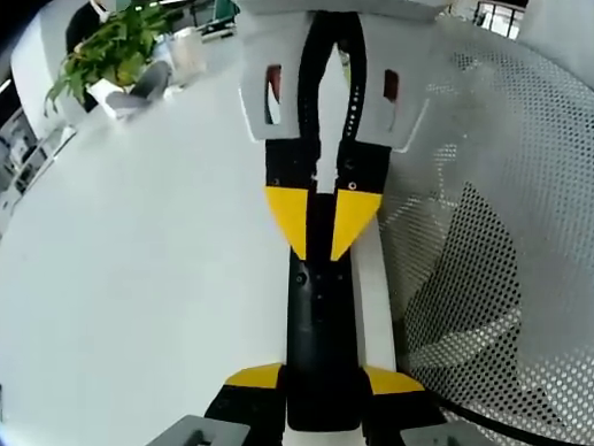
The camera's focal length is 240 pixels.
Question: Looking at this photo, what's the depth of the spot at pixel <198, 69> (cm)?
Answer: 48.1

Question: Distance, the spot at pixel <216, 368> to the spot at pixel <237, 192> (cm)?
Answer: 14.6

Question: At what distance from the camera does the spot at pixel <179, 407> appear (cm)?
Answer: 11.1

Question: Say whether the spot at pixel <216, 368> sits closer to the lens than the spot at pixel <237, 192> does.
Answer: yes

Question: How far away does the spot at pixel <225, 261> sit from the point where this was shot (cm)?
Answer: 17.3

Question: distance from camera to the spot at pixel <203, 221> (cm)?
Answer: 20.0

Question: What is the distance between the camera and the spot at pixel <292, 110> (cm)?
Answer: 10.0

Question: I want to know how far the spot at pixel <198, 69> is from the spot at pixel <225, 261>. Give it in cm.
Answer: 55.1

